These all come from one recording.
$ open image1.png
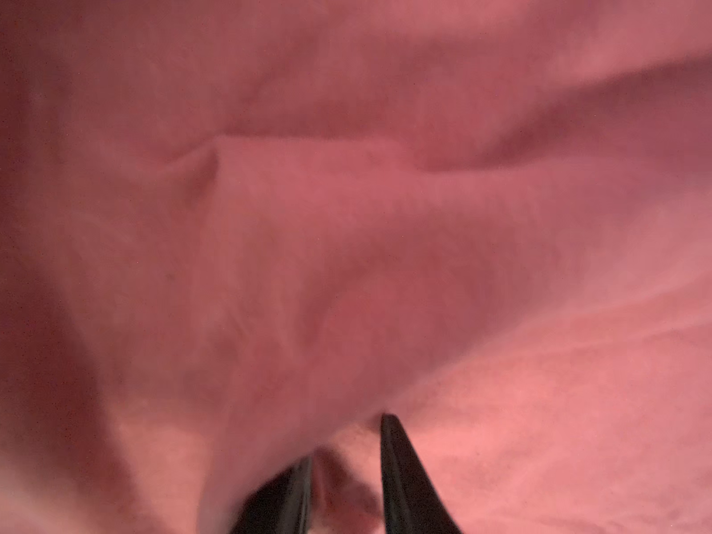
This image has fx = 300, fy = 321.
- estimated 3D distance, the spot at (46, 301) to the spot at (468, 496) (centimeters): 15
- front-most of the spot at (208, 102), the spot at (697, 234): spot at (208, 102)
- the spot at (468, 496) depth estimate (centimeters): 11
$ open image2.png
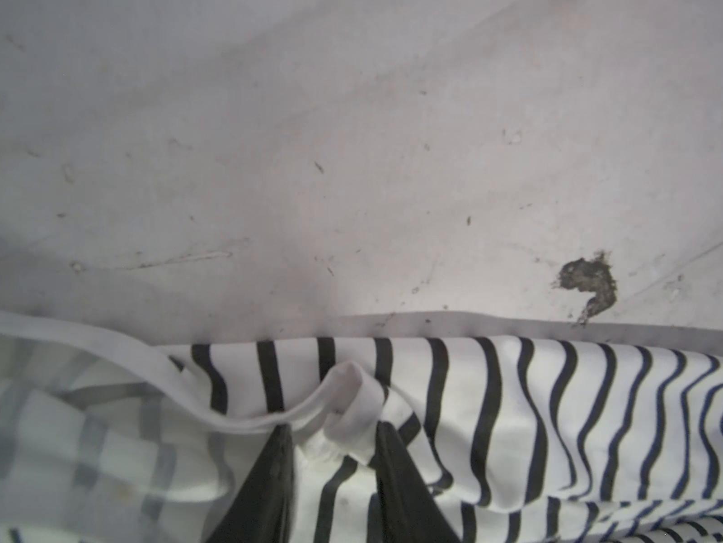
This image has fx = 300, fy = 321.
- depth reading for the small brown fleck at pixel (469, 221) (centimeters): 10
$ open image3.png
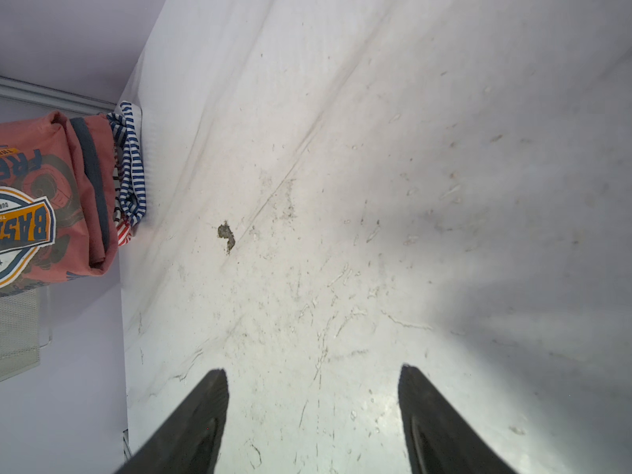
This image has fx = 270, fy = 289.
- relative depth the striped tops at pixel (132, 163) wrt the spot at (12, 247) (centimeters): 8
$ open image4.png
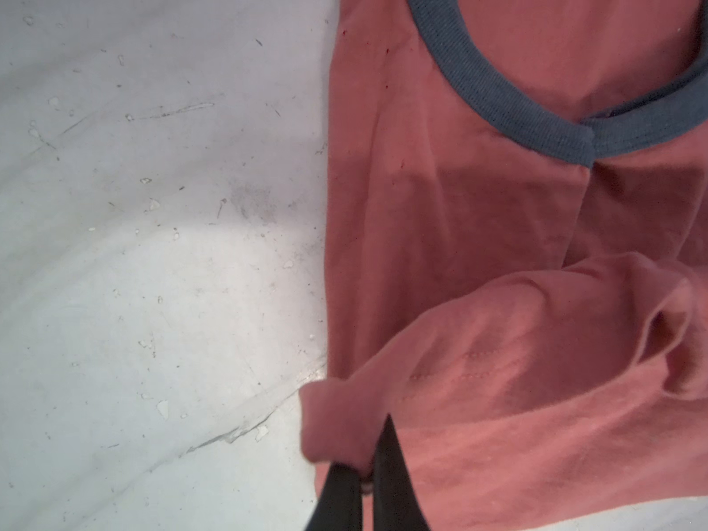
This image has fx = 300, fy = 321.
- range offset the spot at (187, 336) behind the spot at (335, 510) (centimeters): 11
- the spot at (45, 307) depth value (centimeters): 16
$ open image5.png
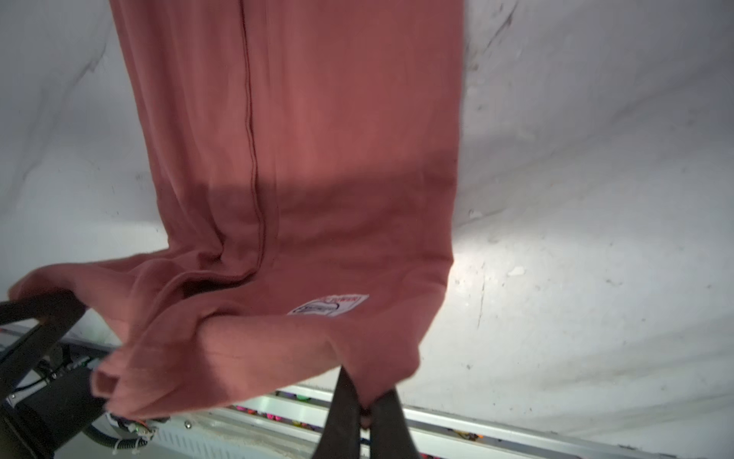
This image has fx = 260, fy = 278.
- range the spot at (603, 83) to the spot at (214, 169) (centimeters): 24
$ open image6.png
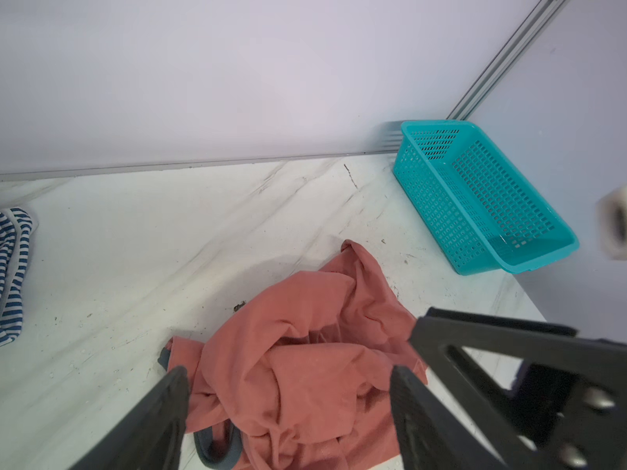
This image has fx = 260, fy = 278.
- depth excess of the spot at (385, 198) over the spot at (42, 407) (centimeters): 34
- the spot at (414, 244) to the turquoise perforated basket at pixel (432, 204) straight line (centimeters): 9
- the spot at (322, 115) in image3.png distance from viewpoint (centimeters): 15
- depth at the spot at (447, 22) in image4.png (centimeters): 13
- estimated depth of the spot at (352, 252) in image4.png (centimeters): 15
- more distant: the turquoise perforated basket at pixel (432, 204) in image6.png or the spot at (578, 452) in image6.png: turquoise perforated basket at pixel (432, 204) in image6.png
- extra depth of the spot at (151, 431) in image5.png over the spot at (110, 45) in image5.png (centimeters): 11
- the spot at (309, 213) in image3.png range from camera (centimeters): 16
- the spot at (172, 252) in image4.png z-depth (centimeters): 16
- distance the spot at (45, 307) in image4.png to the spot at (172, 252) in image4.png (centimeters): 7
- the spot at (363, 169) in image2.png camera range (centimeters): 9
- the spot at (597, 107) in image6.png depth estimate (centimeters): 52
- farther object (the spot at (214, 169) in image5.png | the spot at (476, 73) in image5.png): spot at (214, 169) in image5.png
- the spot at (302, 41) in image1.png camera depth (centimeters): 7
